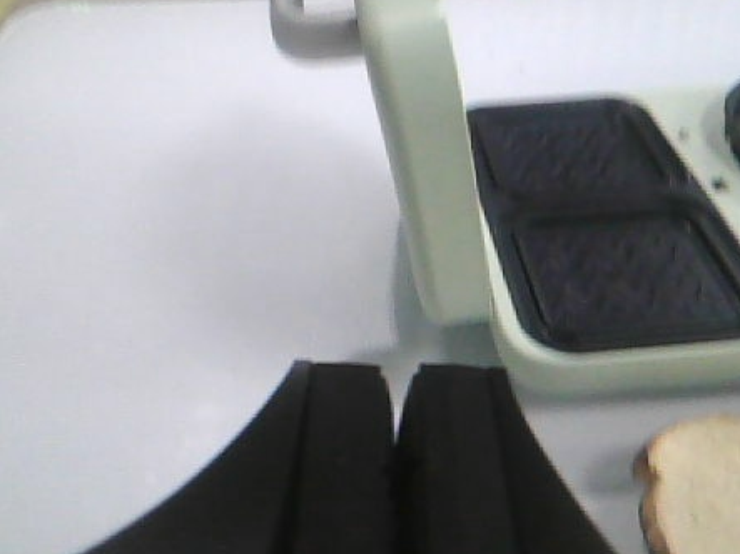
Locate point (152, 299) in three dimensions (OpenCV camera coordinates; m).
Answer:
(-0.139, 0.014, 0.532)

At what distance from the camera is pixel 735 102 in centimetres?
54.0

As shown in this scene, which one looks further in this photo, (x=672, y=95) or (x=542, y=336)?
(x=672, y=95)

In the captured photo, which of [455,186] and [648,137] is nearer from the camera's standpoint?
[455,186]

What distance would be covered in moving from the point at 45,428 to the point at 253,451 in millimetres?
405

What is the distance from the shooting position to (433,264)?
345 millimetres

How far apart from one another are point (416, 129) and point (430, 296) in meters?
0.088

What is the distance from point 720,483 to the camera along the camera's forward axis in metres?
0.381

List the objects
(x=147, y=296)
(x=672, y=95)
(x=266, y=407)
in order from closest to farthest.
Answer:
(x=266, y=407) < (x=147, y=296) < (x=672, y=95)

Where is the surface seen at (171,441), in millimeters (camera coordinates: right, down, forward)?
(-106, 88, 450)

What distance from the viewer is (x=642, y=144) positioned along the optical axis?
541 millimetres

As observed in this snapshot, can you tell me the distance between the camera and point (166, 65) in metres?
0.764

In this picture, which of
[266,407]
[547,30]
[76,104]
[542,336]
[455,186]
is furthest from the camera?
[547,30]

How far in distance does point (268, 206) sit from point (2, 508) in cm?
26.6

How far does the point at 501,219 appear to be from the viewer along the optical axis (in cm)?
48.4

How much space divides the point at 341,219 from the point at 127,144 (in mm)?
205

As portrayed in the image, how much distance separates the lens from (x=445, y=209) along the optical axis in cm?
32.6

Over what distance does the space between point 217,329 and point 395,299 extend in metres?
0.111

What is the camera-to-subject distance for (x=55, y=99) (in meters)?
0.722

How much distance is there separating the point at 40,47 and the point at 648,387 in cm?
65.9

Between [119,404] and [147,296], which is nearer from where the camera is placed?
[119,404]

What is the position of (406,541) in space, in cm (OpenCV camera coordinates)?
(0.4, 2.6, 8.3)

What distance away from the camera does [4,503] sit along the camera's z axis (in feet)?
1.397
